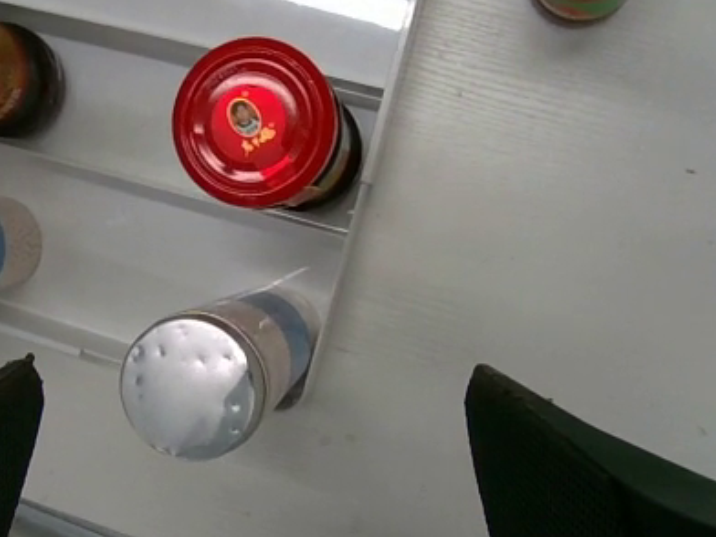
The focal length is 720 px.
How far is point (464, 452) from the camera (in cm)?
41.1
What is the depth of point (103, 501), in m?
0.463
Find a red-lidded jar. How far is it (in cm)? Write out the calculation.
Location: (267, 137)
Edges: (268, 39), (268, 207)
Apparent size = 207 - 39 = 168 px
Real size: about 6.5 cm
Depth = focal length * real size / apparent size = 720 * 6.5 / 168 = 27.9 cm
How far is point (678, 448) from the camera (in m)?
0.386
